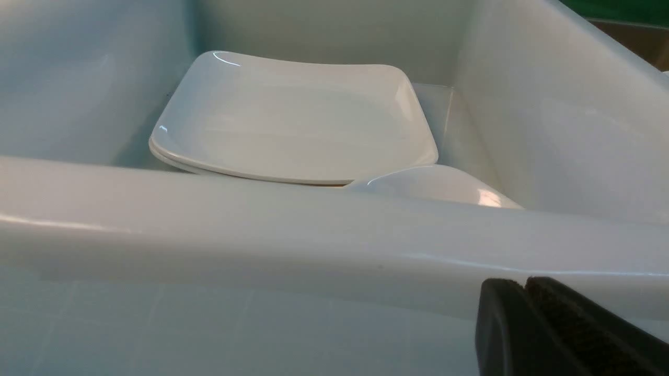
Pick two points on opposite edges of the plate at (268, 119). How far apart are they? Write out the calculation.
True span ≈ 23.6 cm
Opposite edges: (164, 109), (429, 131)
Span in pixels = √((429 − 164)² + (131 − 109)²) = 266 px
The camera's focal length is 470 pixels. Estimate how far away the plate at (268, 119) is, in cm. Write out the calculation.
Distance from the camera = focal length × true span ÷ span in pixels = 470 × 23.6 ÷ 266 = 41.7 cm
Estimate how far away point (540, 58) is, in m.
0.37
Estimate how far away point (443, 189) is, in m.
0.32
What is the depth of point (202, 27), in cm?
55.3
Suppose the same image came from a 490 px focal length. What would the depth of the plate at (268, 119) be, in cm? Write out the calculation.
Distance from the camera = focal length × true span ÷ span in pixels = 490 × 23.6 ÷ 266 = 43.5 cm
